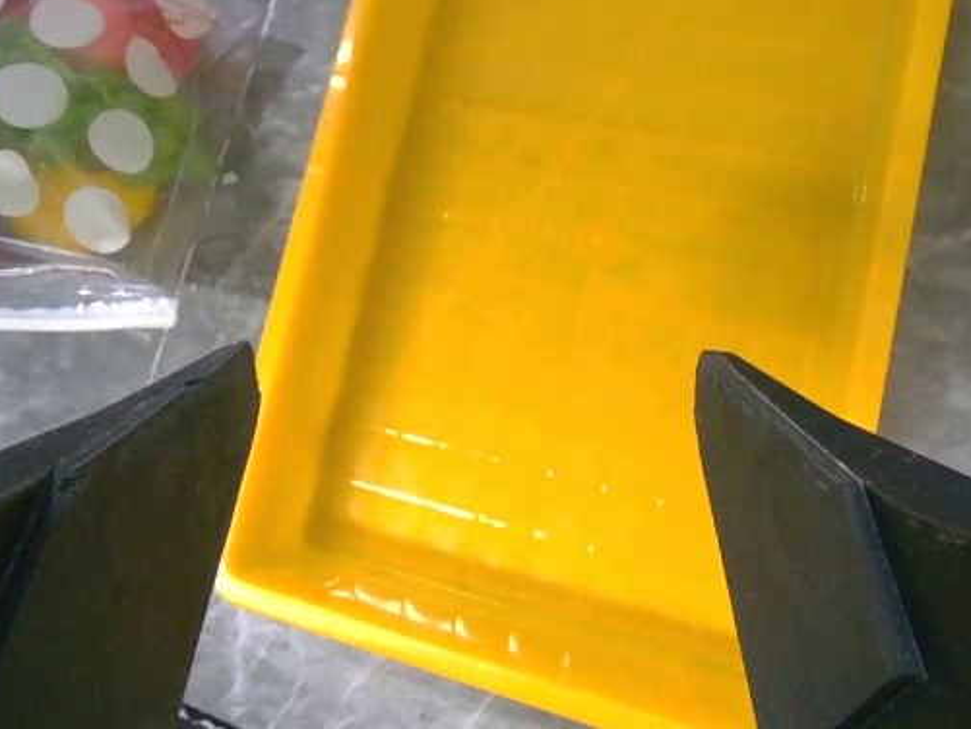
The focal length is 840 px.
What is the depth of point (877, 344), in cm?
30.6
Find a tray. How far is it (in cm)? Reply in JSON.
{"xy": [617, 165], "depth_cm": 40.1}
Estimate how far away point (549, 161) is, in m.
0.41
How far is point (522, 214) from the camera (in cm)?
40.7
